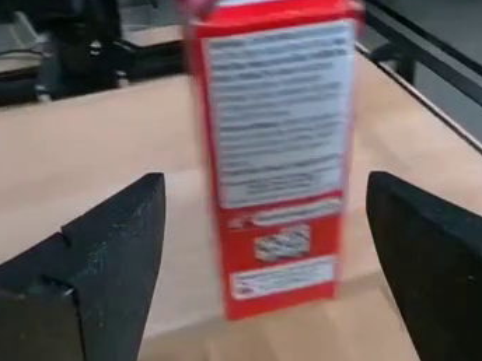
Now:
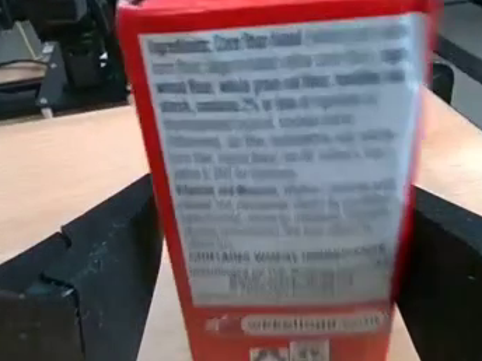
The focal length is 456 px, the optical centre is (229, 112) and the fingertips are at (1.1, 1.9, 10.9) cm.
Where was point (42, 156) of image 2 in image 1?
[48, 134]
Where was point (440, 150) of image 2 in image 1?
[389, 116]
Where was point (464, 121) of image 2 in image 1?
[406, 92]
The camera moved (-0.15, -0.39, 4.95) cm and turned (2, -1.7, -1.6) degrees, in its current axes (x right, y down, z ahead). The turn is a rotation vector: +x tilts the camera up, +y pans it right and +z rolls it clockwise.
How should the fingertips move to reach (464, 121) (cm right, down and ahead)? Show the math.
Match in image 1: (406, 92)
Lens distortion: small
With the camera's turn undone = (406, 92) rotated by (-2, 1.7, 1.6) degrees = (422, 113)
Parallax in x = 422 - 464 = -42 px
Pixels from centre = 422 - 229 = 193 px
Depth = (focal length * move right - pixels from centre * move ahead) / parallax = (456 * (-0.15) - 193 * 4.95) / (-42) = (-68.4 - 955.35) / (-42) = -1023.75 / (-42) = 24.4 cm
Right of the camera = (x - centre x) * depth / focal length = (464 - 229) * 24.4 / 456 = 12.6 cm
Down from the camera = (y - centre y) * depth / focal length = (121 - 112) * 24.4 / 456 = 0.5 cm
Offset = (right, down, depth) - fingertips = (12.6, 0.5, 24.4) - (1.1, 1.9, 10.9) = (11.5, -1.4, 13.5) cm
Between the fingers? no
